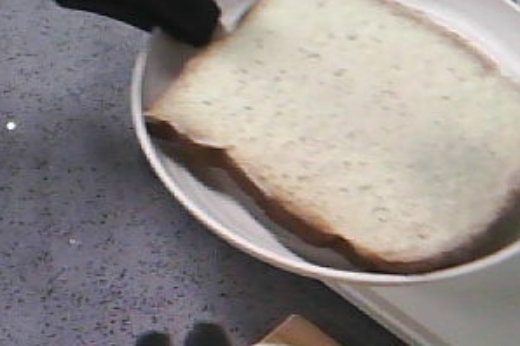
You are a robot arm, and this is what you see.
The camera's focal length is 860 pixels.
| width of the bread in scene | 148mm |
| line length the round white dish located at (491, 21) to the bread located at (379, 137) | 99mm |
